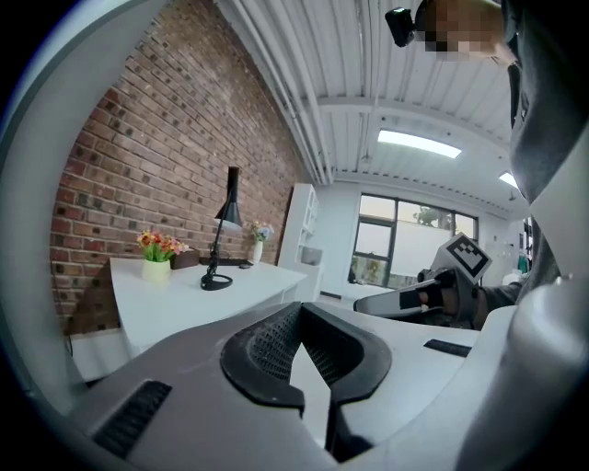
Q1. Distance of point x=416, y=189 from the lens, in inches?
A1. about 99.0 inches

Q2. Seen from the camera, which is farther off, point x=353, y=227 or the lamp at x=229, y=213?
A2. point x=353, y=227

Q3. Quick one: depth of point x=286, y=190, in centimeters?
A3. about 196.3 centimeters

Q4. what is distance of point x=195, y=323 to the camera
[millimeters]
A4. about 281 millimeters

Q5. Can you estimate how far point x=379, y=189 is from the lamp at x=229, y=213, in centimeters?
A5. about 341.7 centimeters

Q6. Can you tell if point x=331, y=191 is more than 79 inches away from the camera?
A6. yes

